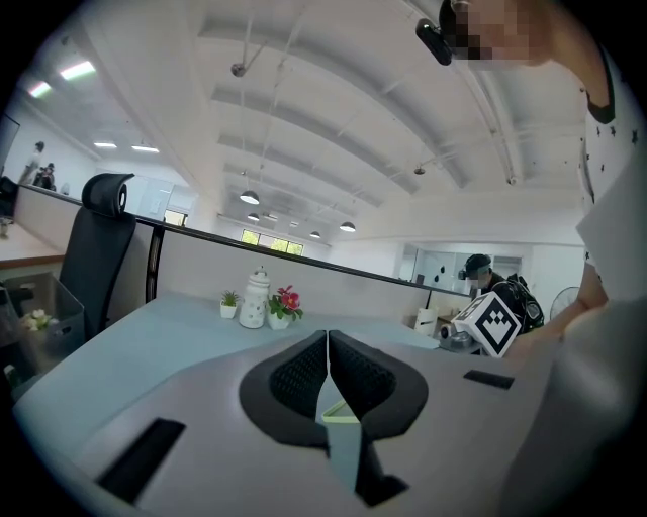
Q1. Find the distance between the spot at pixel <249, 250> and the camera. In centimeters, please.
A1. It's about 58.1 cm away.

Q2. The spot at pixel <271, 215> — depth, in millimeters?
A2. Close to 5709 mm.

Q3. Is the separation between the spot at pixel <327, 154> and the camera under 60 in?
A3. no

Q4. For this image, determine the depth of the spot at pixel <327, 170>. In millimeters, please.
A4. I'd estimate 4083 mm.

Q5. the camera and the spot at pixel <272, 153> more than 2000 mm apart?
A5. yes

